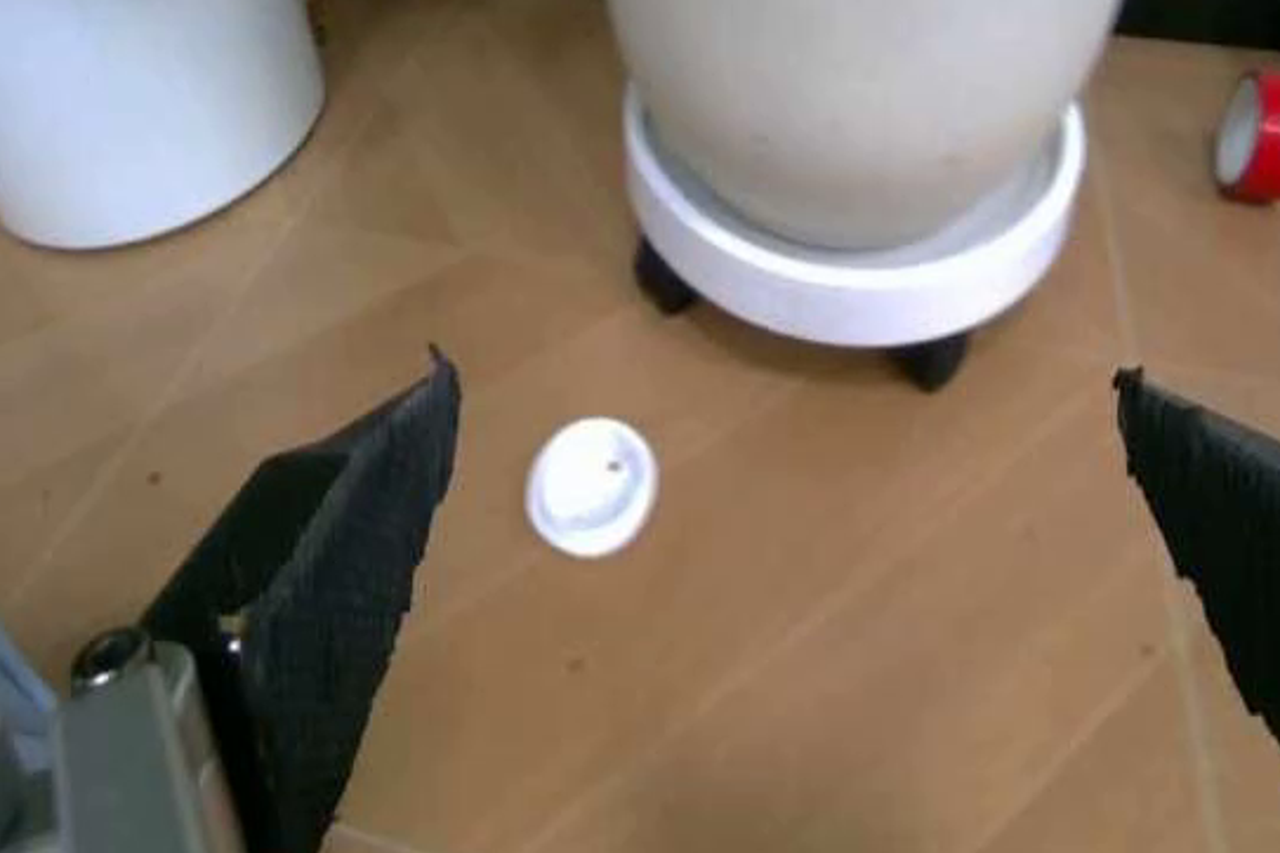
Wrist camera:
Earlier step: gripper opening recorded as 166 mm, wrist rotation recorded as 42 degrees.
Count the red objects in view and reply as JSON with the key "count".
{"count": 1}
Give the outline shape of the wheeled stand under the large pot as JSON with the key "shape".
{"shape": "round"}
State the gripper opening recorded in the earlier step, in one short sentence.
The gripper opening was recorded as 166 mm.
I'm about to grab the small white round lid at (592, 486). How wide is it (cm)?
9.5 cm
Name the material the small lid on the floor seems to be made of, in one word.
Plastic
